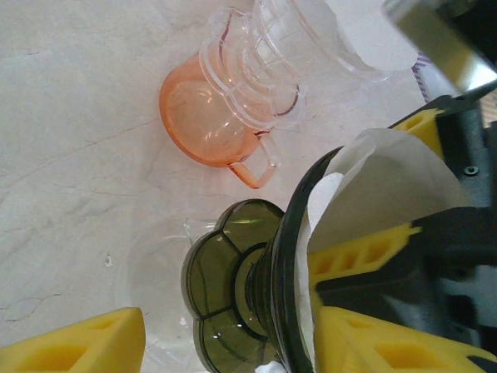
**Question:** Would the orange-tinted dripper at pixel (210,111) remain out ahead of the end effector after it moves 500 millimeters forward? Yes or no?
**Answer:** no

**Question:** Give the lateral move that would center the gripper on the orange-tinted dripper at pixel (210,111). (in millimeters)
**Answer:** 16 left

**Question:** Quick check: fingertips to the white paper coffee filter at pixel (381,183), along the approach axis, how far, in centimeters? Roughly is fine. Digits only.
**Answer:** 4

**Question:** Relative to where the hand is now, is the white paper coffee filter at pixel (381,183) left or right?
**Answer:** right

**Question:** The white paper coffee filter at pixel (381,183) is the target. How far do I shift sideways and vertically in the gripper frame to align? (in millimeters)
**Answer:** 56 right, then 26 up

